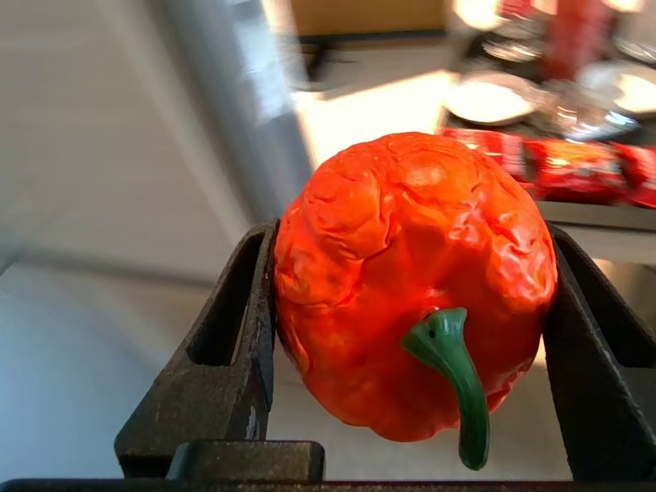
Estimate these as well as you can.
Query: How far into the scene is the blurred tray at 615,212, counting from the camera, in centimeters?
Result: 39.9cm.
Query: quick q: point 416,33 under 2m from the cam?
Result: Yes.
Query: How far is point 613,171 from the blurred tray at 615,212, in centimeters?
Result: 4.7cm.
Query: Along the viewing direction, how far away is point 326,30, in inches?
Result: 28.4in.
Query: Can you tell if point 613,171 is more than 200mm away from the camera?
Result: Yes.
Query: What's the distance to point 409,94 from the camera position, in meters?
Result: 0.645m.
